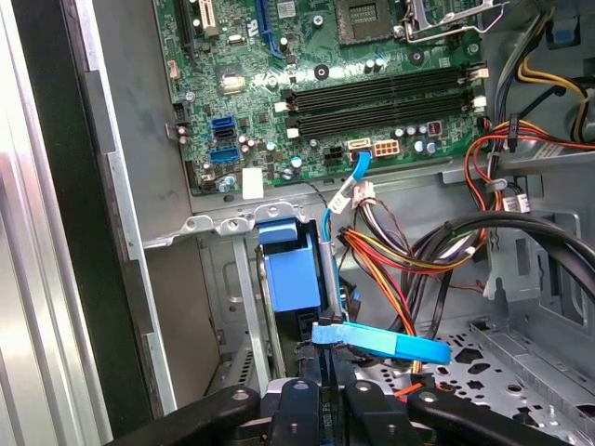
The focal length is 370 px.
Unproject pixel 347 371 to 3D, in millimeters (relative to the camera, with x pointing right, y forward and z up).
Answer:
(18, 133, -52)

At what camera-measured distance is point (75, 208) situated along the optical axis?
5.82 inches

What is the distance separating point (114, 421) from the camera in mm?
156

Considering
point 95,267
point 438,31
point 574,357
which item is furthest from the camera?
point 438,31

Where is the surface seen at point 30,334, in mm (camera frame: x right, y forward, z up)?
(-248, 338, -100)

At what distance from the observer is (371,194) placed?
0.308 metres

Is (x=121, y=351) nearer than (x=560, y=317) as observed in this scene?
Yes

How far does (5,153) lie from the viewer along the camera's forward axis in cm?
32.3

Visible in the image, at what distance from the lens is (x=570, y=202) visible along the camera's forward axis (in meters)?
0.223

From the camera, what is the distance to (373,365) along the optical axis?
0.279m

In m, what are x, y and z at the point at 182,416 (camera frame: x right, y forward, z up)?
(-0.030, 0.096, -0.050)

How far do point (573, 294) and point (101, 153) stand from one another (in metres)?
0.350

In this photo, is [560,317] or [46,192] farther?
[46,192]

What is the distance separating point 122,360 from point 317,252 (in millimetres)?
97

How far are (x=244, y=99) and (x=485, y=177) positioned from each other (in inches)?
7.96

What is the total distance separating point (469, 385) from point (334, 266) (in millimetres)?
148

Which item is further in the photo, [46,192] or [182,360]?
[46,192]

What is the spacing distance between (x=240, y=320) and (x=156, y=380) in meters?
0.175

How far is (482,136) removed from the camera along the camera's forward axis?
0.278 meters

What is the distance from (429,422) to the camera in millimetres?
98

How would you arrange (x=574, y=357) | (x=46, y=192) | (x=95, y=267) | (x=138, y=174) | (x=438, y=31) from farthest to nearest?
1. (x=46, y=192)
2. (x=438, y=31)
3. (x=574, y=357)
4. (x=138, y=174)
5. (x=95, y=267)

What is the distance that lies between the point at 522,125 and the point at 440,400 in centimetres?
23.8

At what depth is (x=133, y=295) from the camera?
0.156m
